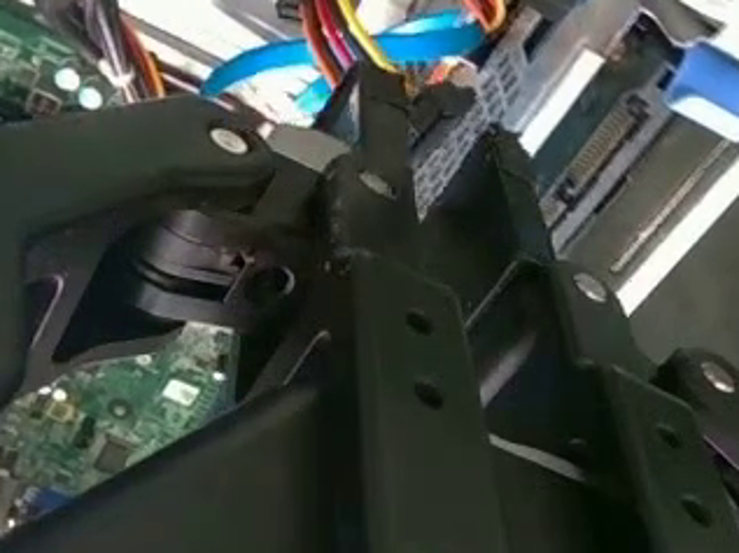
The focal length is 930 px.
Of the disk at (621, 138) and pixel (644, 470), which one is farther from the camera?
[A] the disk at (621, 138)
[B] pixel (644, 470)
[A] the disk at (621, 138)
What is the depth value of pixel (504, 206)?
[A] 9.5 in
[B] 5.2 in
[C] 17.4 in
[B] 5.2 in
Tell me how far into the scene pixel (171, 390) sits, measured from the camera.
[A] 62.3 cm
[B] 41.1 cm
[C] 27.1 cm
[B] 41.1 cm
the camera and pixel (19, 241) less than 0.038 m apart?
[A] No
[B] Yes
[A] No
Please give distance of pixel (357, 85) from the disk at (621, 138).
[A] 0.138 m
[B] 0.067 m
[B] 0.067 m
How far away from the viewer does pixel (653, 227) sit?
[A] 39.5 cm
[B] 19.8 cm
[B] 19.8 cm
